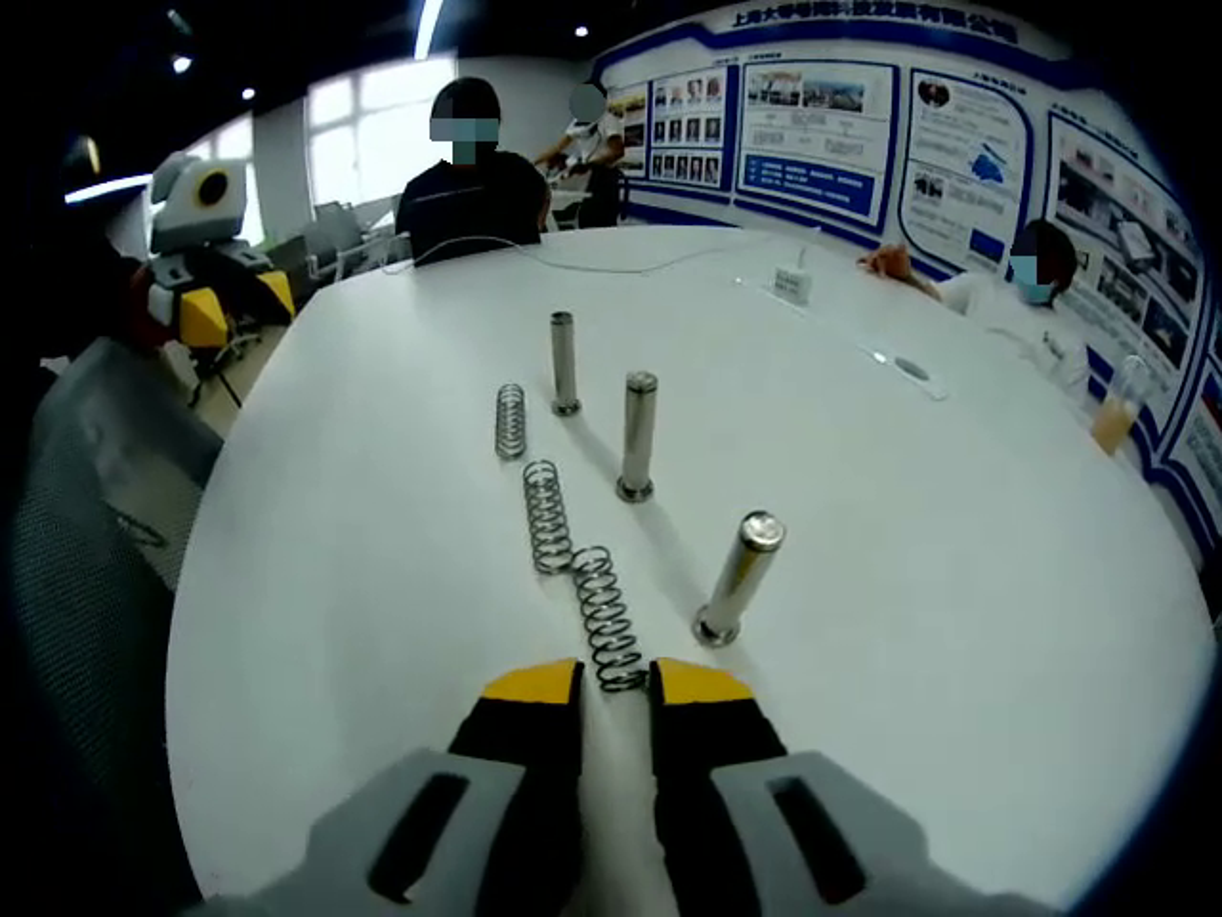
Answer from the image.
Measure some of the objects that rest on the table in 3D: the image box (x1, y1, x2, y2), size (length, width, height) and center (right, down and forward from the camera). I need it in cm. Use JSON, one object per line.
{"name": "silver metal pin", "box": [693, 510, 785, 648], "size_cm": [1.5, 0.9, 5.9], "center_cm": [3.6, 3.9, 11.0]}

